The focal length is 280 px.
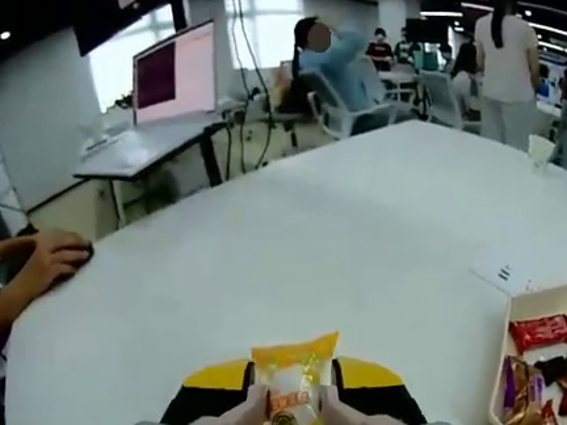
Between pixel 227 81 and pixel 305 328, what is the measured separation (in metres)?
4.732

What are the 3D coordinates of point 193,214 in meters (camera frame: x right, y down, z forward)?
(-0.152, 0.002, 0.454)

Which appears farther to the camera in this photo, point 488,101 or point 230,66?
point 230,66

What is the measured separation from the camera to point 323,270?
29.9 centimetres

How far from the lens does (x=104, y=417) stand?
0.159 metres

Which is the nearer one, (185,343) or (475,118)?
(185,343)

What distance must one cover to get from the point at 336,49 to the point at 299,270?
1445 mm

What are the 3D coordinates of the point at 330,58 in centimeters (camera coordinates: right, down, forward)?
(25.1, -87.1, 137.5)

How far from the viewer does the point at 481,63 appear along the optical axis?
1214 millimetres

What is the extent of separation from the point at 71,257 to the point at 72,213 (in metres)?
3.209

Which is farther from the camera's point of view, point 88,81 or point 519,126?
point 88,81

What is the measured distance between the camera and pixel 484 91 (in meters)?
1.238

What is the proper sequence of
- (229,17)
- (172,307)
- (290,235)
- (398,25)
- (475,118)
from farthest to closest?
(398,25)
(229,17)
(475,118)
(290,235)
(172,307)

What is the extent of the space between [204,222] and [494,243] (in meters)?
0.426

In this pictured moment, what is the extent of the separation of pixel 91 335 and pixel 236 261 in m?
0.207

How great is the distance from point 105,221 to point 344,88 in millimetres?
2383

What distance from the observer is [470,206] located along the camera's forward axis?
36.8cm

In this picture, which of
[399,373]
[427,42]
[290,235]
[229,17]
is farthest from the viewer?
[229,17]

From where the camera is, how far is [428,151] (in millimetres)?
585

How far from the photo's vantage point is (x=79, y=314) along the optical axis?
10.81 inches

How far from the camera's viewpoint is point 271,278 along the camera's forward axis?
0.301 metres

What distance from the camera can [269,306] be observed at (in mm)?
266

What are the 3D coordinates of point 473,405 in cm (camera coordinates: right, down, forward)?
(14.6, 14.6, 13.7)
